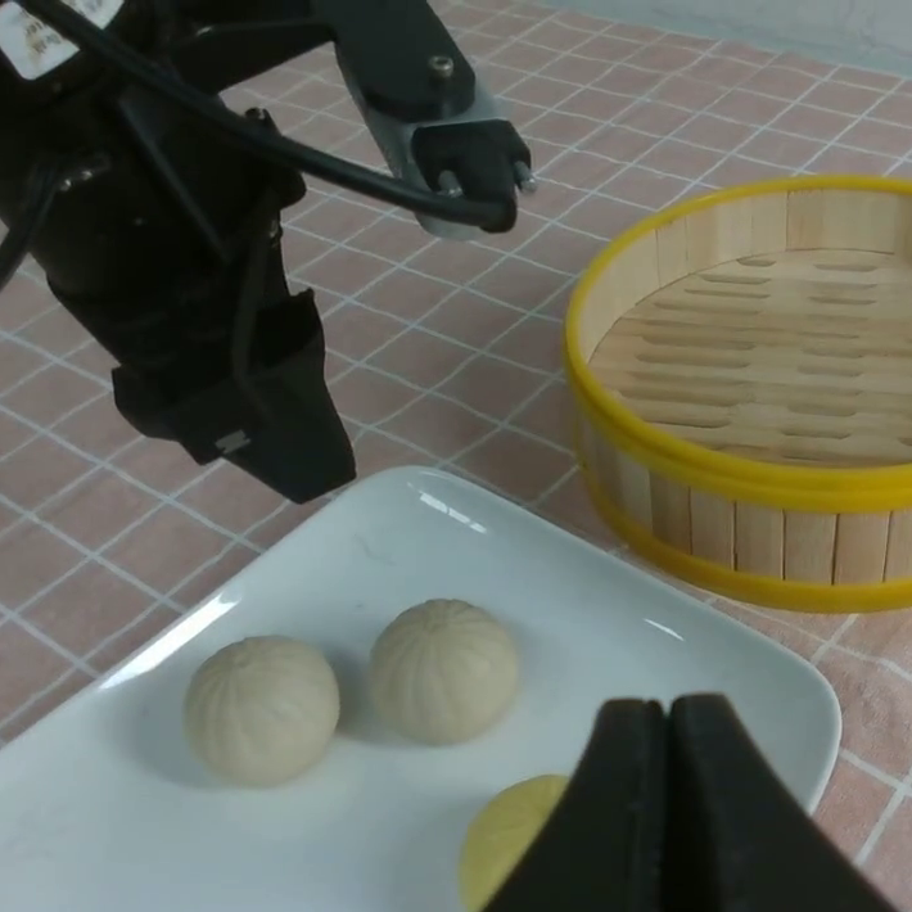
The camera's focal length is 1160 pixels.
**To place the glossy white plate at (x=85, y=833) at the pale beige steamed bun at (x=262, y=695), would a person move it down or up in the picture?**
Up.

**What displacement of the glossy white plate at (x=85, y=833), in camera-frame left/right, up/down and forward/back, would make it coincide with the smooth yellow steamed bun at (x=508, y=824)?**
Right: 0.146 metres, then up: 0.018 metres, then back: 0.054 metres.

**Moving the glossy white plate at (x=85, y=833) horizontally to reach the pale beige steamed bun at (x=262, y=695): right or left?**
Right.

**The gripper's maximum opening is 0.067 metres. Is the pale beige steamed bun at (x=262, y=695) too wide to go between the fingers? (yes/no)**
No.

